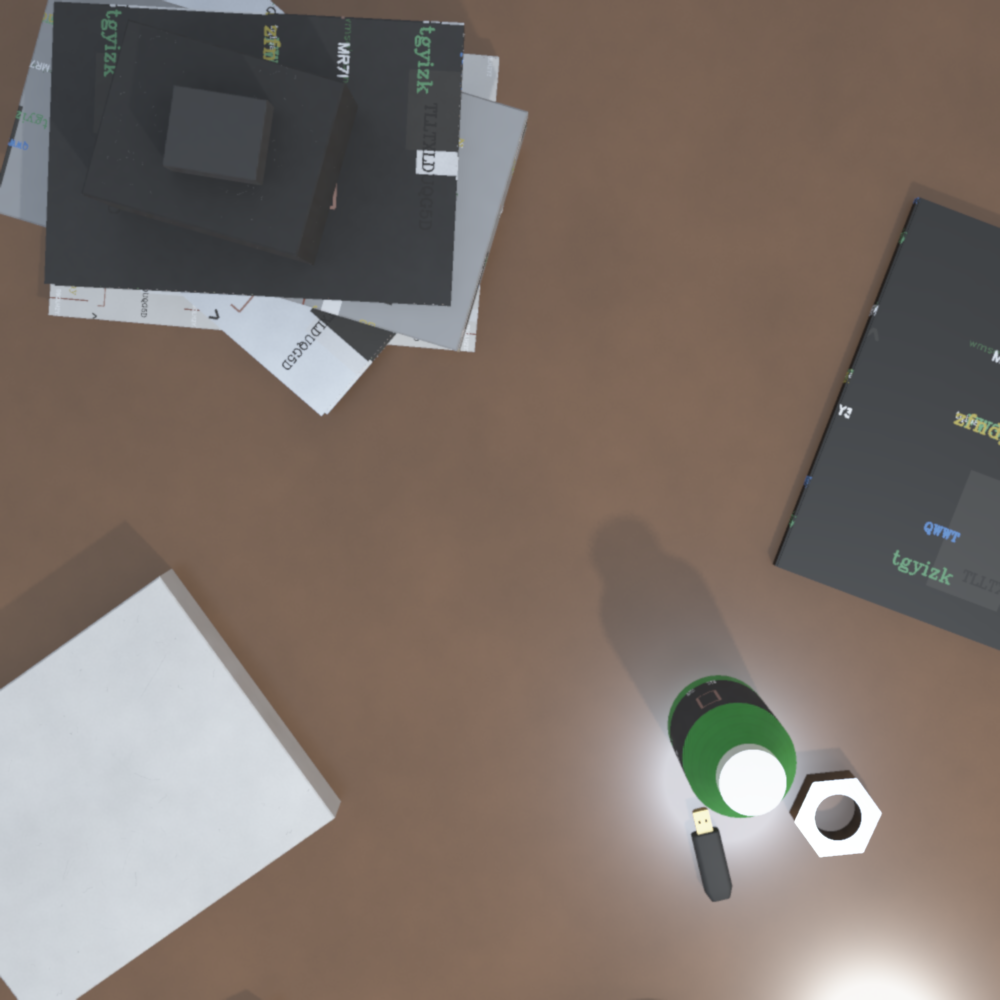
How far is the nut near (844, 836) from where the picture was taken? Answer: 37.0 inches
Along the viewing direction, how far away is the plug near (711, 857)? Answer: 37.1 inches
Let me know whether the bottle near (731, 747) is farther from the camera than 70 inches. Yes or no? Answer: No
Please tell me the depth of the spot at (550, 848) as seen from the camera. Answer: 37.6 inches
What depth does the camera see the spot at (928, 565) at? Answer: 36.7 inches
